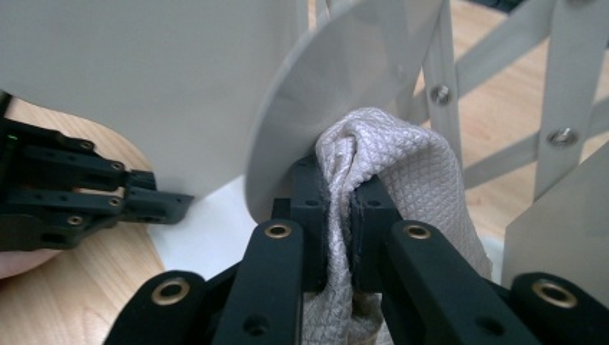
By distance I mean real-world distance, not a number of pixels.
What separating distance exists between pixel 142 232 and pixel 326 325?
0.571 feet

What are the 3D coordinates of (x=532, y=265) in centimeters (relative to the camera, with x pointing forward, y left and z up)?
(16.0, -11.8, -4.8)

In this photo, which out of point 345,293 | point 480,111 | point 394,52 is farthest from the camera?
point 480,111

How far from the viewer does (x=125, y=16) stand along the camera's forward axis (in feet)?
0.424

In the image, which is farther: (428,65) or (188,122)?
(188,122)

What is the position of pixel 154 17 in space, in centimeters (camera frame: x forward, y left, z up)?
(13.5, 6.5, 6.7)

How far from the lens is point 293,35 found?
0.590 ft

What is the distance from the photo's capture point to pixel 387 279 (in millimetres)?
75

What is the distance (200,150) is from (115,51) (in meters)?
0.075

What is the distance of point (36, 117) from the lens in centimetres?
29.3

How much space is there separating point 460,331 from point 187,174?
189mm

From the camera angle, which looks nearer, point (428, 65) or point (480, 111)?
point (428, 65)

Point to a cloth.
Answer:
[388, 173]

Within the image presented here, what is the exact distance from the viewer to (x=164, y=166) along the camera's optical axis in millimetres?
190

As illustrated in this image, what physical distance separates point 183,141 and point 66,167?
0.223 ft

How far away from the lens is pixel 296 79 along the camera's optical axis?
0.087 meters

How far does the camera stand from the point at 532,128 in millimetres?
248

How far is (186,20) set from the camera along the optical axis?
14.3 cm
